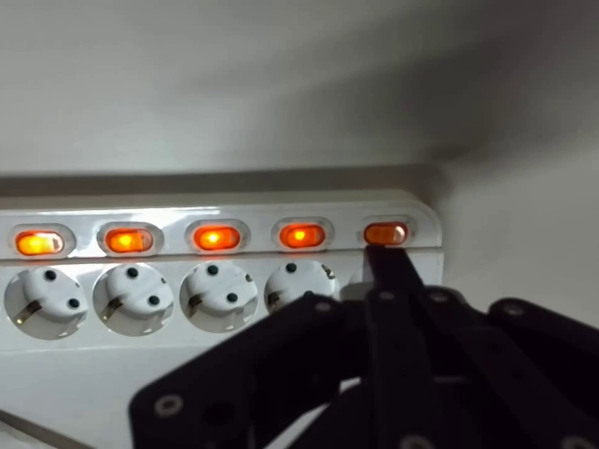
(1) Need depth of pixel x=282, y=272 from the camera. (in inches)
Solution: 9.4 in
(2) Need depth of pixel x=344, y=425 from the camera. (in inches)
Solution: 3.3 in
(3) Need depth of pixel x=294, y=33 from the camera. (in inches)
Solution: 9.1 in
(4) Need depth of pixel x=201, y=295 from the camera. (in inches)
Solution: 9.5 in
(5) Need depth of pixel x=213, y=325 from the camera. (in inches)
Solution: 9.5 in
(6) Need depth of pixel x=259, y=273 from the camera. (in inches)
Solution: 9.1 in
